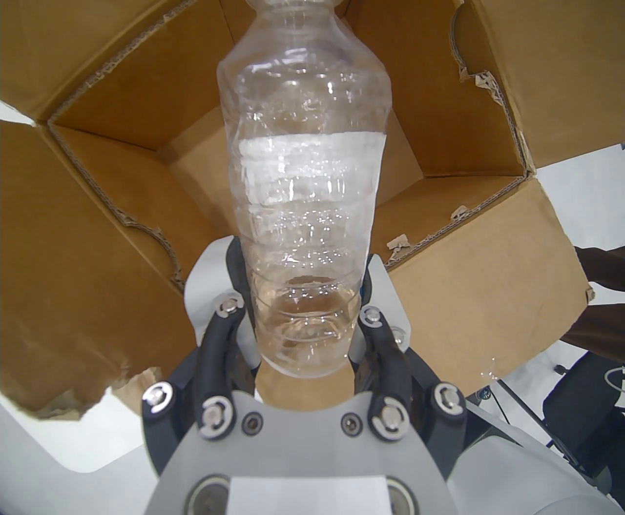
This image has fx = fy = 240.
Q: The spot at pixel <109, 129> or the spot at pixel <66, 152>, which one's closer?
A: The spot at pixel <66, 152> is closest.
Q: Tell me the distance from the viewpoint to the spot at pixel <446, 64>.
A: Around 19.8 cm.
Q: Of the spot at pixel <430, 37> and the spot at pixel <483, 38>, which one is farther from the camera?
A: I'd go with the spot at pixel <430, 37>.
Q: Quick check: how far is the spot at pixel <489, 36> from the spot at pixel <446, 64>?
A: I get 4.0 cm.
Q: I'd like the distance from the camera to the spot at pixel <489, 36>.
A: I'd say 16.3 cm.
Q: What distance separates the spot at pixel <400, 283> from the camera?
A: It's 20.0 cm away.
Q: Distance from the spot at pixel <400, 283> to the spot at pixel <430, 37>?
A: Roughly 22.2 cm.
